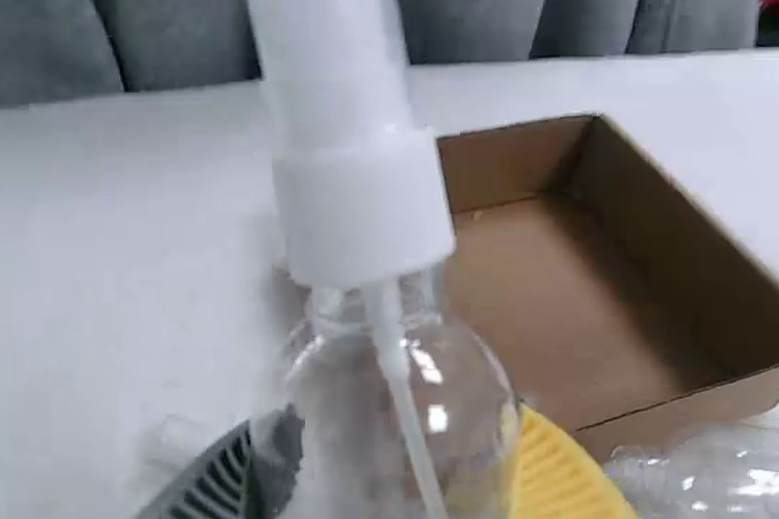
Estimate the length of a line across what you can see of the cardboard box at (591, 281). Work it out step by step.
Physical size ≈ 17.4 cm
Edges: (445, 138), (732, 419)
Size in the image = √((732 − 445)² + (419 − 138)²) = 402 px
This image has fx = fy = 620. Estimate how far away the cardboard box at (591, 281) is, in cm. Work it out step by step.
Distance = focal length × physical size ÷ size in the image = 620 × 17.4 ÷ 402 = 26.8 cm
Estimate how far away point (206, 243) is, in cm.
30.6
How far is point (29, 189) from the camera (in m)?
0.32
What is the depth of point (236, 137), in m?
0.36
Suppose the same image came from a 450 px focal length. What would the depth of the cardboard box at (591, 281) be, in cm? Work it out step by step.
Distance = focal length × physical size ÷ size in the image = 450 × 17.4 ÷ 402 = 19.5 cm
